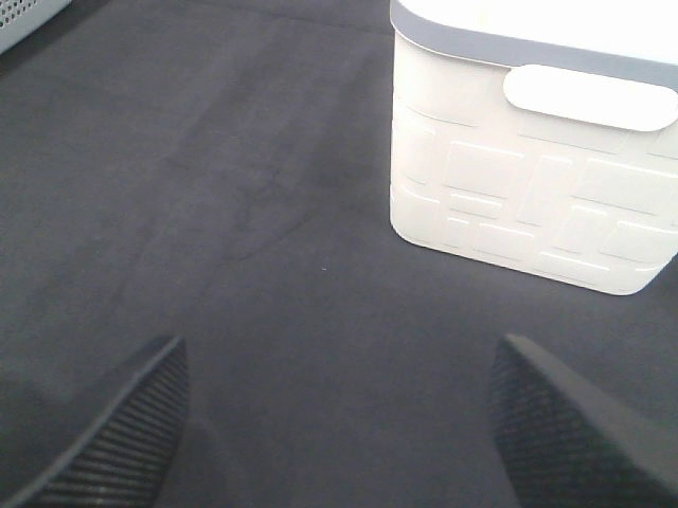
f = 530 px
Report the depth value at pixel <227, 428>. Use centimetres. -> About 35.6 cm.
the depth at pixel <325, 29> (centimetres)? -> About 68.1 cm.
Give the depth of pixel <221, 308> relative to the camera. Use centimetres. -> About 41.4 cm.
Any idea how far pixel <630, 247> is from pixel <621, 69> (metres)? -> About 0.153 m.
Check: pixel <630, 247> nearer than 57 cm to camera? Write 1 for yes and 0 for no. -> 1
